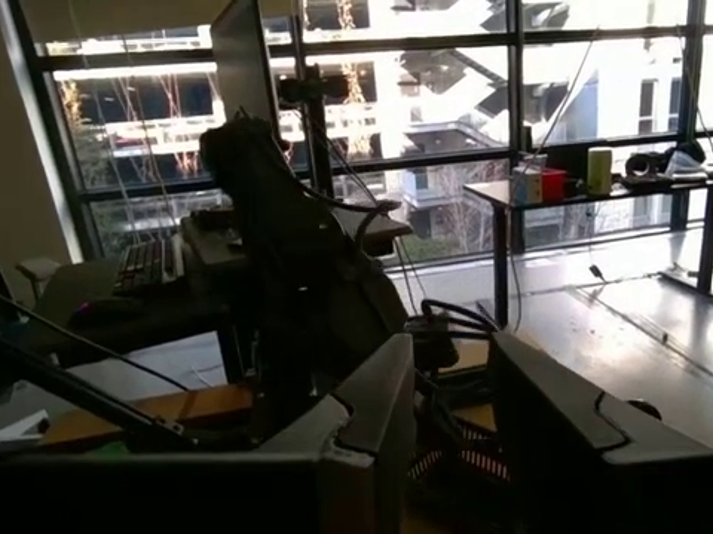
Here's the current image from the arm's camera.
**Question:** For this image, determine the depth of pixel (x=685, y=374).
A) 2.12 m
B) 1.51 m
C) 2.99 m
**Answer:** A

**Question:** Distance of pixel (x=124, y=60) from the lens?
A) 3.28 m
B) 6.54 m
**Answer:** A

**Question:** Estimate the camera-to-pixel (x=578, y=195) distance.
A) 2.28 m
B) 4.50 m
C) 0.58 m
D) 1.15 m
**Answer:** A

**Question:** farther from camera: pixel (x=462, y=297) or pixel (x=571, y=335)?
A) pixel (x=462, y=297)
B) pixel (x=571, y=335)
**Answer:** A

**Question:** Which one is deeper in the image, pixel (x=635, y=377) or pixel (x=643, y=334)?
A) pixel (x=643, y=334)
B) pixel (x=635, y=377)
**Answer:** A

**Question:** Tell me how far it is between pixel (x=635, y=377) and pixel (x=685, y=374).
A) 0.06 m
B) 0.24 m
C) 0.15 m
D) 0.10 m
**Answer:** B

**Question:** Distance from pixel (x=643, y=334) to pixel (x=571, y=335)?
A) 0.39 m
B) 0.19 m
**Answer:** A

